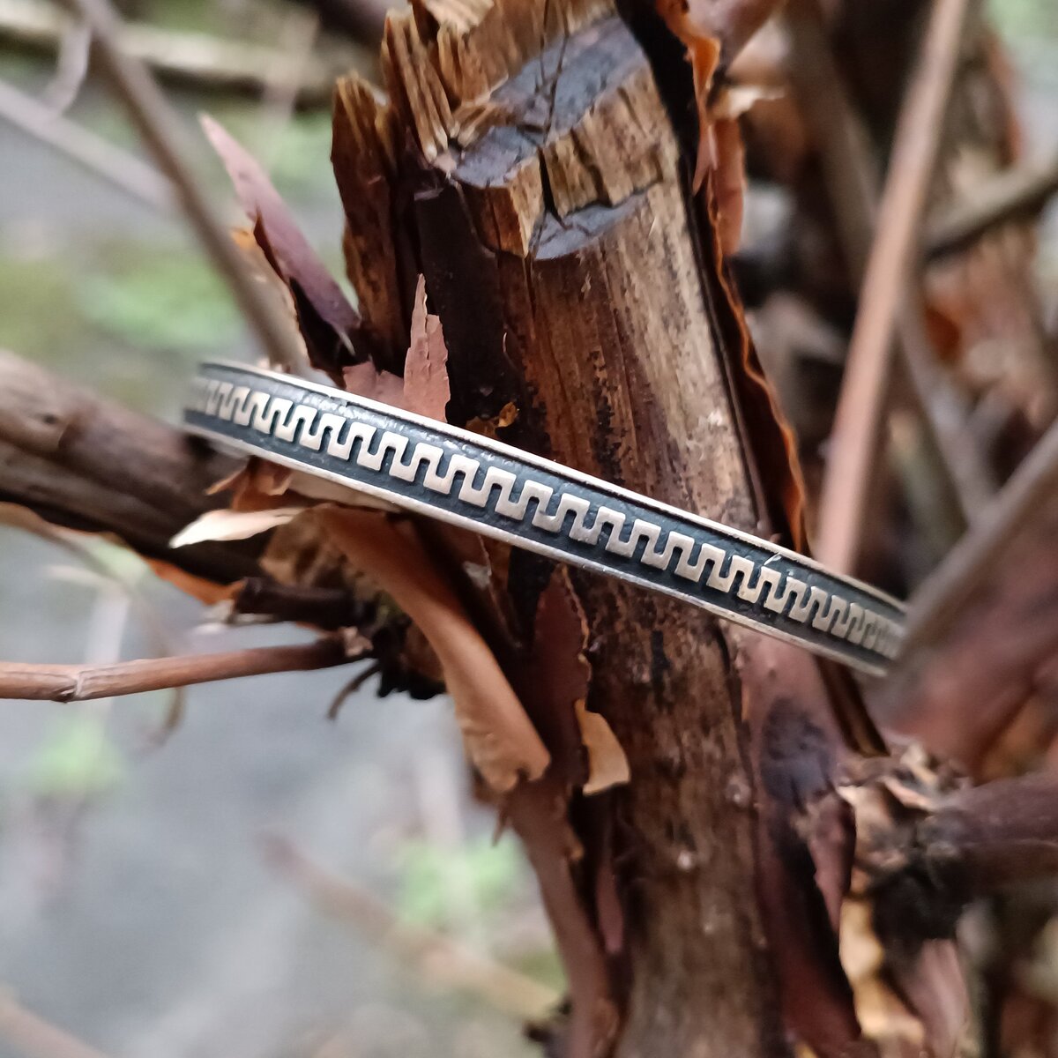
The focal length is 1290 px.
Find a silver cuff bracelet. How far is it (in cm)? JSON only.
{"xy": [544, 511], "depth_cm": 10.2}
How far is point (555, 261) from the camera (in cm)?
10.1
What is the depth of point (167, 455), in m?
0.12
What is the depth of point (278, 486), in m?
0.11
